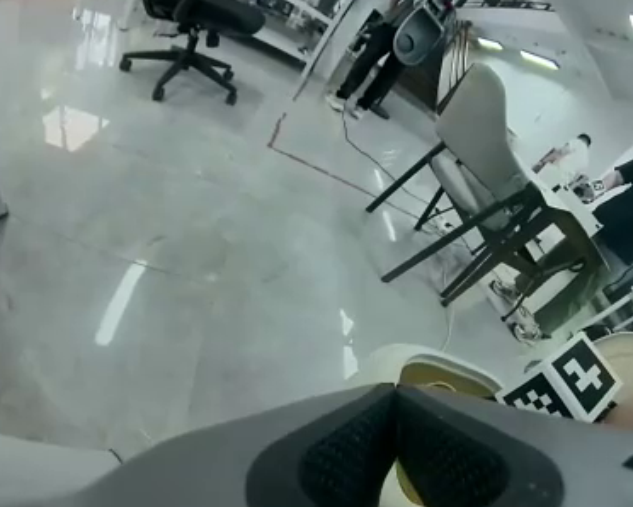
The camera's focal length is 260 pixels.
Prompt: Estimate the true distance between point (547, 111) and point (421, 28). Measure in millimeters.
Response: 3690 millimeters

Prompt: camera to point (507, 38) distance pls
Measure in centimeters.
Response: 363.7 centimeters

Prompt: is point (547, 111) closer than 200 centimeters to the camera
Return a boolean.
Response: False

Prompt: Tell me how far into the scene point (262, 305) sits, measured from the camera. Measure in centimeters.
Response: 71.9 centimeters

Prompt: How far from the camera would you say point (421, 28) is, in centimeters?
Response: 149.6 centimeters

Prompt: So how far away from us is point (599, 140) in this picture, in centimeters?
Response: 220.2 centimeters

